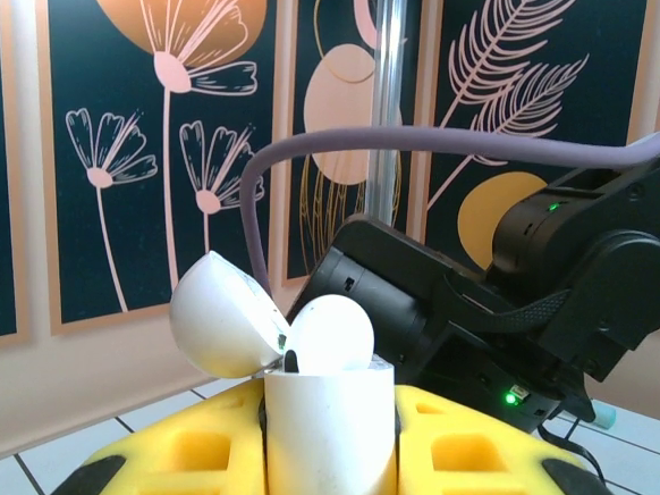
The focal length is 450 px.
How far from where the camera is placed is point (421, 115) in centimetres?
84.2

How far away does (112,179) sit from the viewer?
521 millimetres

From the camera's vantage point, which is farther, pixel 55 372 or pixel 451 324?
pixel 55 372

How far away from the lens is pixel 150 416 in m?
0.527

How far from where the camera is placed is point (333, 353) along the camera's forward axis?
72mm

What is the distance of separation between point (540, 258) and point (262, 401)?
0.136 meters

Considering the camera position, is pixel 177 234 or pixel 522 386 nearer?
pixel 522 386

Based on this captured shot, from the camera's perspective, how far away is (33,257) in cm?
47.1

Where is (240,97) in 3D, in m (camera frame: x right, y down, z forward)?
(-0.128, -0.216, 0.640)

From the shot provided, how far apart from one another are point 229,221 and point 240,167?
8.1 cm

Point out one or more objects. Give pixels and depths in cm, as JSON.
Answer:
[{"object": "black plastic arm housing", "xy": [602, 276], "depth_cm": 15.9}, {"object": "dark flower-printed wall panels", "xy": [113, 140], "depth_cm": 51.6}, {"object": "glossy white open-lidded charging case", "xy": [329, 446], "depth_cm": 6.2}]

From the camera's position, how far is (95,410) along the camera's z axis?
543 millimetres

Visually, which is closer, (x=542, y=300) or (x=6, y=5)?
(x=542, y=300)

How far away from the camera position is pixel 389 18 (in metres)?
0.840

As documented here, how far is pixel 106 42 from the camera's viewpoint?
0.494 metres

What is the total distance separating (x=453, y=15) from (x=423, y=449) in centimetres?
87.0

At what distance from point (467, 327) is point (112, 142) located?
0.478 m

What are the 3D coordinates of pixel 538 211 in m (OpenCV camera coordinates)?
(0.093, -0.016, 0.199)
